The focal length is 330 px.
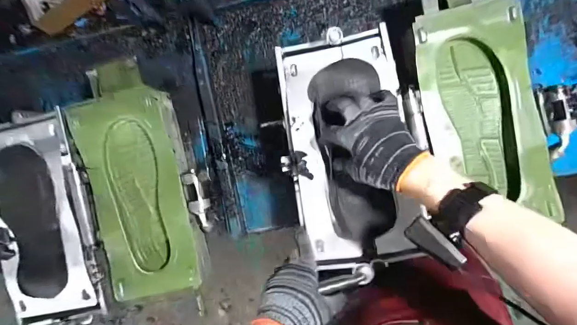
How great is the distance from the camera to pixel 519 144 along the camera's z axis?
53.2 centimetres

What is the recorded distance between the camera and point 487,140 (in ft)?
1.85

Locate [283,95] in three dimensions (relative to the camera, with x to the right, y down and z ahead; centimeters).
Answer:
(-0.9, -11.6, 57.7)

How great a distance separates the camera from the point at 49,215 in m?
0.65

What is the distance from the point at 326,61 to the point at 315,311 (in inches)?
16.05

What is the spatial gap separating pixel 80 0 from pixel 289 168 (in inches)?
65.16

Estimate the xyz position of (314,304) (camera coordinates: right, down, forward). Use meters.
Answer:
(0.039, 0.212, 0.491)

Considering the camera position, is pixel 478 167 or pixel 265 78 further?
pixel 265 78

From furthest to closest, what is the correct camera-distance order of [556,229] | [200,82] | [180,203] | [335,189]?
1. [200,82]
2. [180,203]
3. [335,189]
4. [556,229]

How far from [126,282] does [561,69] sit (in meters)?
0.96

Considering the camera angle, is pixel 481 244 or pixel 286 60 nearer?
pixel 481 244

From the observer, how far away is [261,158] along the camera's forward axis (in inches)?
29.78

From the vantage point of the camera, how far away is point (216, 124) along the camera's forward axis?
2.423ft

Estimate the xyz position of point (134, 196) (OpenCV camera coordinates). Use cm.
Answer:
(-29.9, 6.6, 64.0)

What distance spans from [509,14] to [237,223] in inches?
24.76

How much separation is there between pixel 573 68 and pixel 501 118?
28.1cm

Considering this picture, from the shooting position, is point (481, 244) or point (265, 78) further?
point (265, 78)

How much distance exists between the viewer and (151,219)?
2.120 feet

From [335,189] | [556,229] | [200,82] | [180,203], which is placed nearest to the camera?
[556,229]

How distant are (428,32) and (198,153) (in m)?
0.53

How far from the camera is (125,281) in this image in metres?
0.62

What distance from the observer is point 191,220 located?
609 millimetres

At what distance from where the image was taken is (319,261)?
0.56 meters
